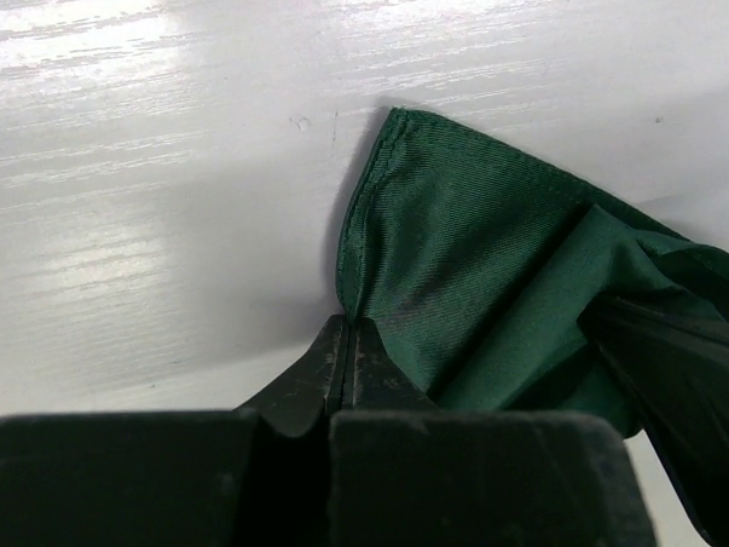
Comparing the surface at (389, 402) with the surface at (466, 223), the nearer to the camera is the surface at (389, 402).
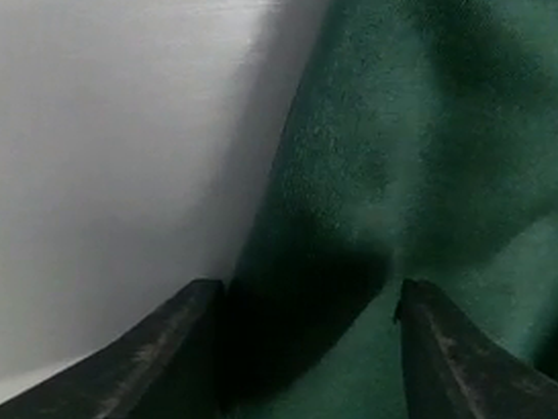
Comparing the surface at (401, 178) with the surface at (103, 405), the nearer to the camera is the surface at (103, 405).
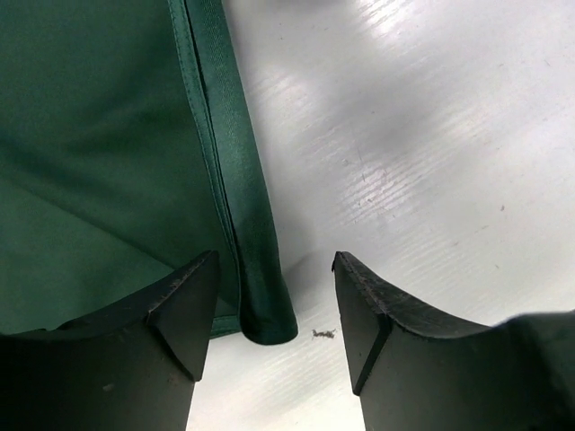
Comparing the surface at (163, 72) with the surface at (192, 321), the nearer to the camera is the surface at (192, 321).
